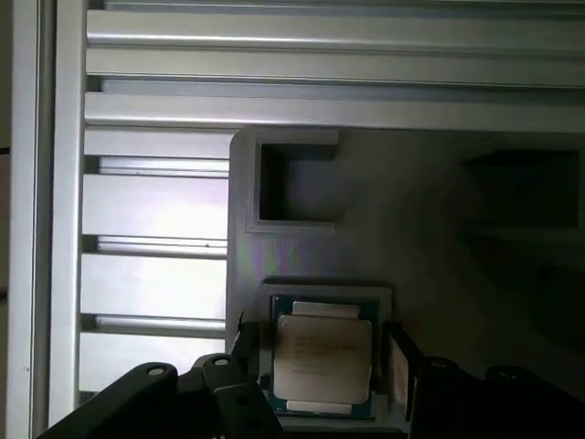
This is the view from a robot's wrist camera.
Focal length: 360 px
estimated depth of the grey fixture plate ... 17 centimetres
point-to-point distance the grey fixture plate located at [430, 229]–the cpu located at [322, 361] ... 8 centimetres
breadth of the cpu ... 5 centimetres
